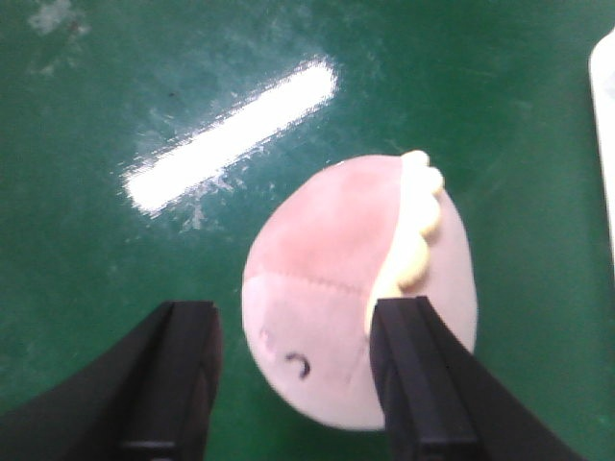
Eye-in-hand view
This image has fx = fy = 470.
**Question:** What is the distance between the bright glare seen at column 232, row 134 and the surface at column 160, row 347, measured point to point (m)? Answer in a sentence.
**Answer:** I get 0.155 meters.

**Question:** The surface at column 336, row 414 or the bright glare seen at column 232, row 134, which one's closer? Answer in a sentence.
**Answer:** The closer one is the surface at column 336, row 414.

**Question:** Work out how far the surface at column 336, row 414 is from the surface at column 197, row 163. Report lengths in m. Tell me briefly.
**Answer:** About 0.136 meters apart.

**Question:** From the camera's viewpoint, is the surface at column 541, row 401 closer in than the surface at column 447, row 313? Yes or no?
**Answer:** no

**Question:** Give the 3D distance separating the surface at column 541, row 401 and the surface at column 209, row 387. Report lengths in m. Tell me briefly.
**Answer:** Roughly 0.156 meters.

